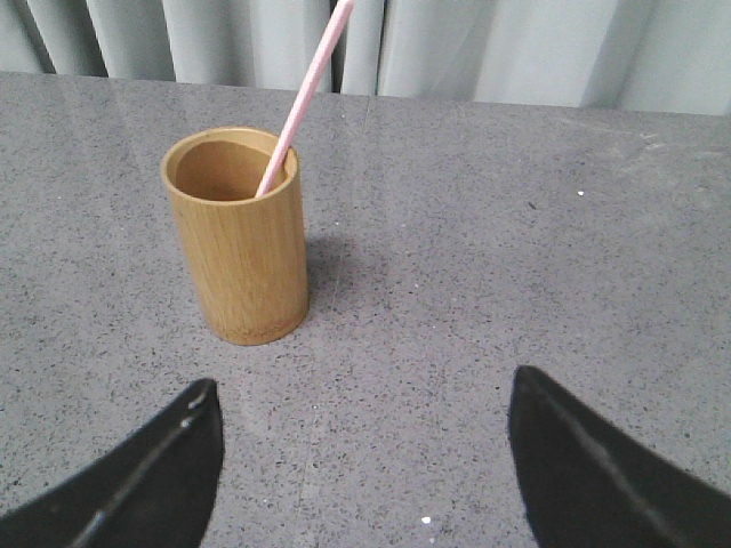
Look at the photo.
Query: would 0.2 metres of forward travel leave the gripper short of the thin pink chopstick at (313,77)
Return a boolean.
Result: true
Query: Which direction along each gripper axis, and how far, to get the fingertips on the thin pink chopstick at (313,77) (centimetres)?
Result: left: 3.2 centimetres, up: 5.6 centimetres and forward: 24.1 centimetres
